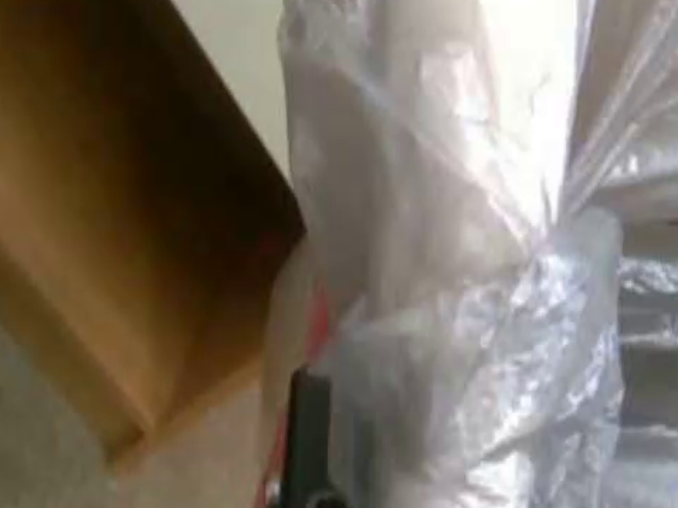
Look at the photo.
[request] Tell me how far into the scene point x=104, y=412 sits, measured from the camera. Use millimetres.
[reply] 561 millimetres
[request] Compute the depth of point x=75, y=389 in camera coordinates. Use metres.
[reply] 0.558 metres
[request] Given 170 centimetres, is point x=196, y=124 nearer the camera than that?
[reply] Yes
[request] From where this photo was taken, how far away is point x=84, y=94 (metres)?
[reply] 0.650 metres
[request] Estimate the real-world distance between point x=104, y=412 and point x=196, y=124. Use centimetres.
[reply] 29.0 centimetres
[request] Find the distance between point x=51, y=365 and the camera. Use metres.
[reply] 0.552 metres
